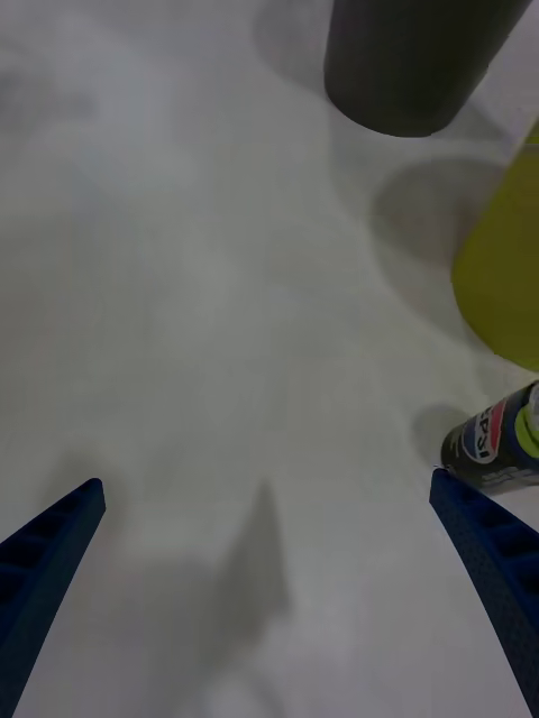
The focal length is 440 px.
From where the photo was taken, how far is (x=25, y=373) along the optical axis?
0.959 feet

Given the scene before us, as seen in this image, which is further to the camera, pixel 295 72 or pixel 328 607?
pixel 295 72

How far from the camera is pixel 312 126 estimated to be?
450 mm

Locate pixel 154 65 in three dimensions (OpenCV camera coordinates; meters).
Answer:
(-0.116, -0.312, 0.458)

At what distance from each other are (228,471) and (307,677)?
12.4cm

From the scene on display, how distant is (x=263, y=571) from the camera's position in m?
0.27

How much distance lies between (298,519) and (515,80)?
0.57 meters

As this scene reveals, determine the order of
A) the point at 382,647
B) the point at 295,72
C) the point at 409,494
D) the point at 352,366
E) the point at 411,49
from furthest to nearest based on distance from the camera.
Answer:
the point at 295,72, the point at 411,49, the point at 352,366, the point at 409,494, the point at 382,647

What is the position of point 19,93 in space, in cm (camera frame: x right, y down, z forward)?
(-22.8, -25.0, 40.5)

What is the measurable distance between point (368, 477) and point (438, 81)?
1.191 ft

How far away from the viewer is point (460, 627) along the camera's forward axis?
26.9 cm

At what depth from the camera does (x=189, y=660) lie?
239 mm

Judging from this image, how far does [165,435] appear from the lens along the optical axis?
0.954 ft

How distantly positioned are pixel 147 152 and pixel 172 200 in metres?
0.06

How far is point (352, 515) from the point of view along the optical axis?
0.947 feet

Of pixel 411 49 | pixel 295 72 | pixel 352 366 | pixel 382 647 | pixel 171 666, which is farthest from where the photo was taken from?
pixel 295 72

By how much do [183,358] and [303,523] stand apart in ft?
0.46

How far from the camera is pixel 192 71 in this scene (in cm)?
46.4

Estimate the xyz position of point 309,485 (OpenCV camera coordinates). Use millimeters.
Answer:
(30, 82, 293)

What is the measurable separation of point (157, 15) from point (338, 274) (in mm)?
393

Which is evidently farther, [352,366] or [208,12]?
[208,12]

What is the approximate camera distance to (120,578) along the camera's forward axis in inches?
9.85
